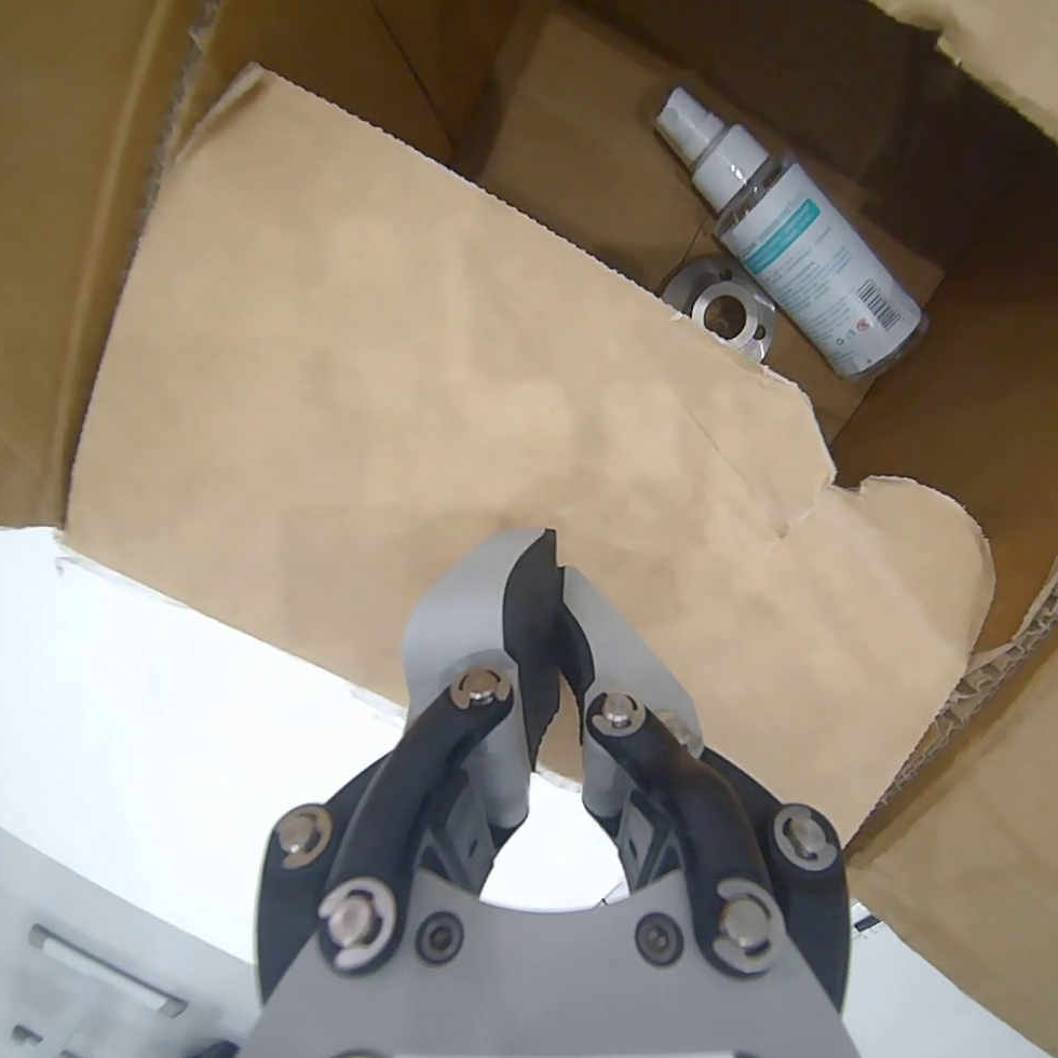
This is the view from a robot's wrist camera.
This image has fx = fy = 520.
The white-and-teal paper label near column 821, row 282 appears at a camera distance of 0.20 m.
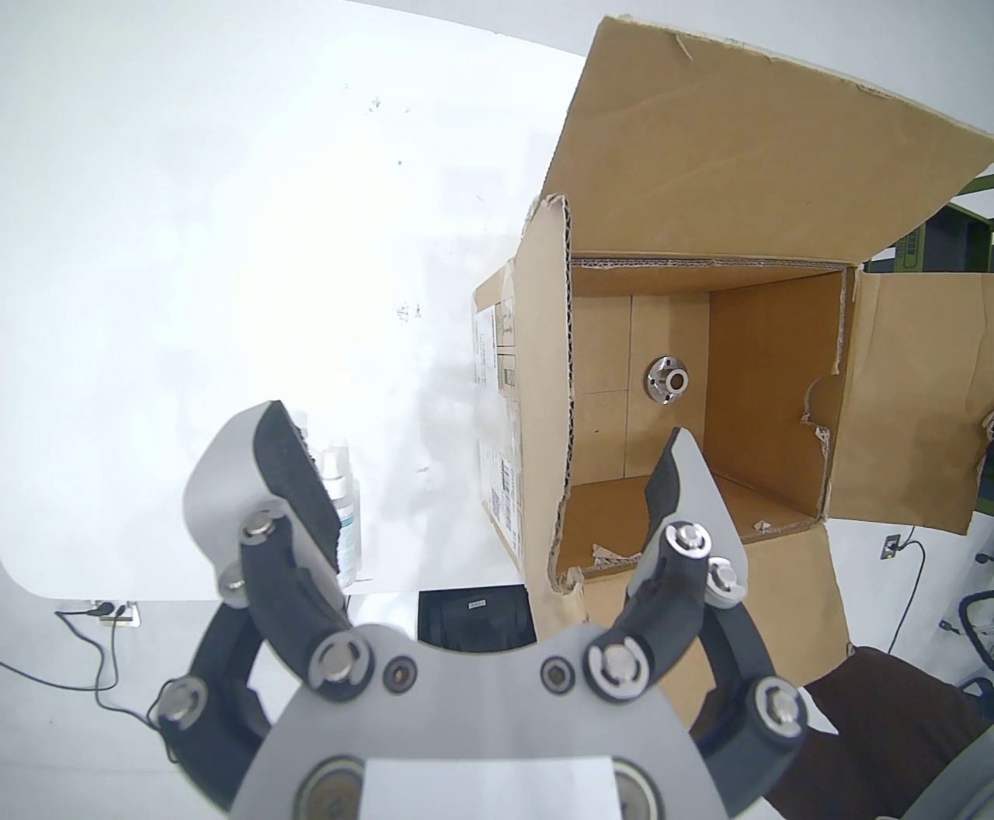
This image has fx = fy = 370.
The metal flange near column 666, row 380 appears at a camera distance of 0.44 m.
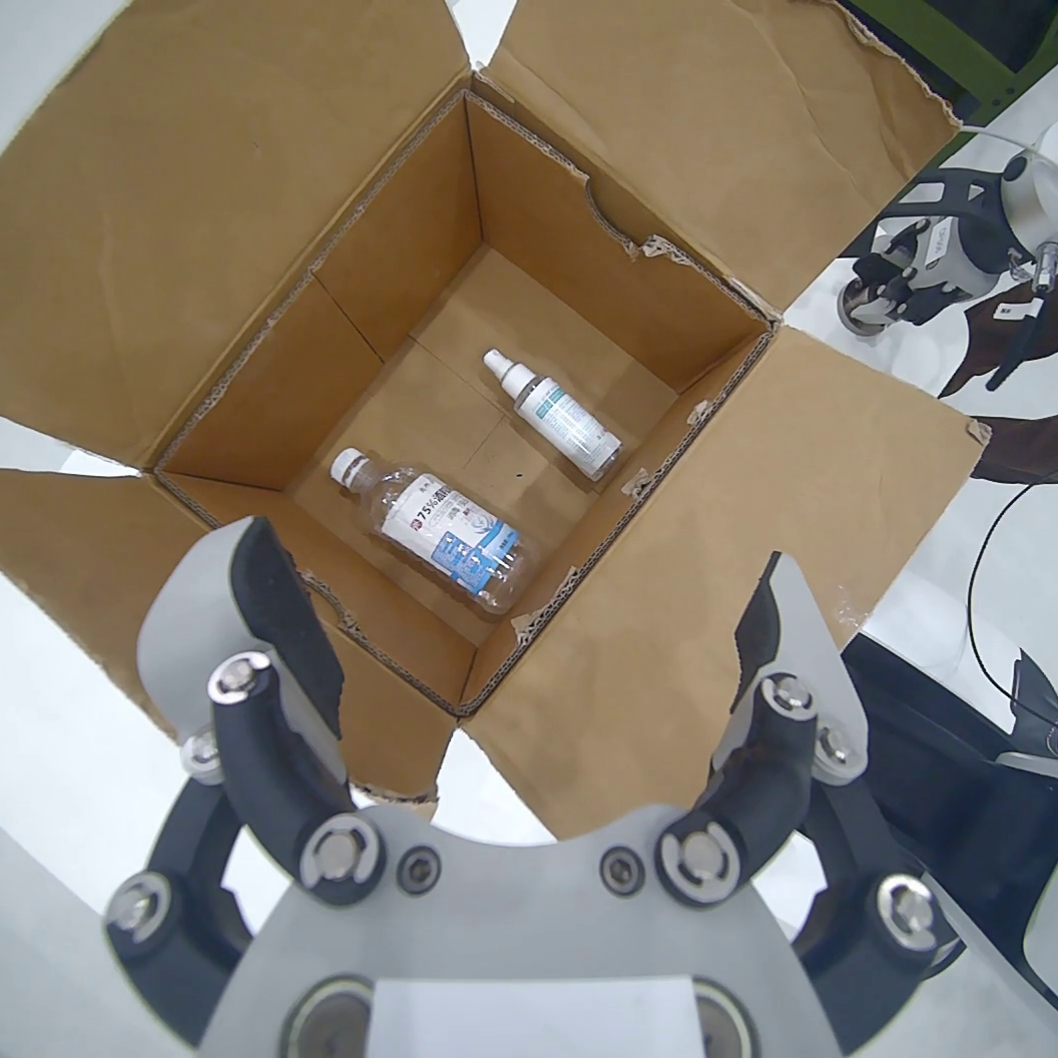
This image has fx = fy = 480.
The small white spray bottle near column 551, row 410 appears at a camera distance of 0.39 m.
